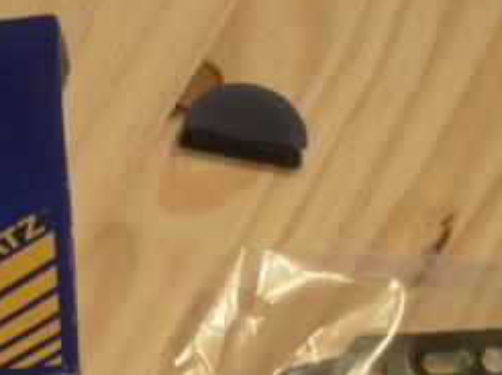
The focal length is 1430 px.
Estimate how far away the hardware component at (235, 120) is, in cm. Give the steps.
Endpoints: (183, 113), (308, 138)
True size ≈ 3.6 cm
Apparent size = √((308 - 183)² + (138 - 113)²) = 127 px
Distance from the camera = focal length · true size / apparent size = 1430 · 3.6 / 127 = 40.5 cm
